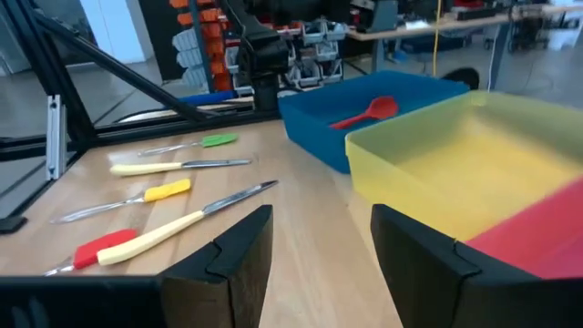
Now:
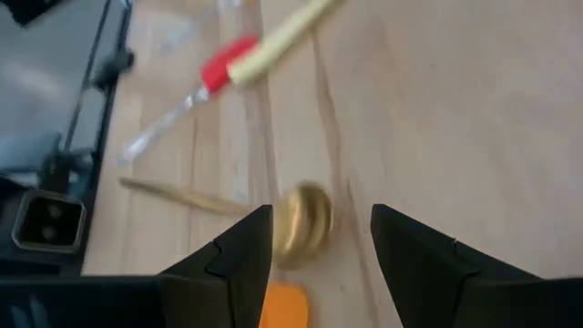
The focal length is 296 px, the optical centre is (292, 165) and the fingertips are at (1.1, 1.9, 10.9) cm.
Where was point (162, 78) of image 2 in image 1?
[39, 247]
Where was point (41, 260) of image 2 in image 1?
out of view
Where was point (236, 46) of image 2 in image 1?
[115, 237]
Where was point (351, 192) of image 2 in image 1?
out of view
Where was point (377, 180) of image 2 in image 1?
out of view
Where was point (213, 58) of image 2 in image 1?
[92, 242]
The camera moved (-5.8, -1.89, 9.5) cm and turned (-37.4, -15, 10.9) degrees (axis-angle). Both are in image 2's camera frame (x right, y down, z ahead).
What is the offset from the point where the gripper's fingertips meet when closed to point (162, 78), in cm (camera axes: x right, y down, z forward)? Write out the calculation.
Same point in image 1: (39, 247)
Lens distortion: small, but there's too little parallax to triangulate reliably
Depth by eye: about 29.8 cm
Right of the camera = (x - centre x) * depth / focal length = (162 - 292) * 29.8 / 296 = -13.1 cm
Down from the camera = (y - centre y) * depth / focal length = (78 - 165) * 29.8 / 296 = -8.8 cm
From the fingertips = (right, down, depth) - fingertips = (-13.1, -8.8, 29.8) - (1.1, 1.9, 10.9) = (-14.2, -10.7, 18.9) cm
Would the fingertips close on that exact spot? no
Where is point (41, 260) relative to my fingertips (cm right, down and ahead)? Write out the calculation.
Same point in image 1: out of view, so can't triangulate
Depth by eye: about 22.3 cm
Right of the camera: about -19.2 cm
Down from the camera: about 7.2 cm
From the fingertips = (right, down, depth) - fingertips = (-19.2, 7.2, 22.3) - (1.1, 1.9, 10.9) = (-20.3, 5.3, 11.4) cm
Would the fingertips close on that exact spot? no
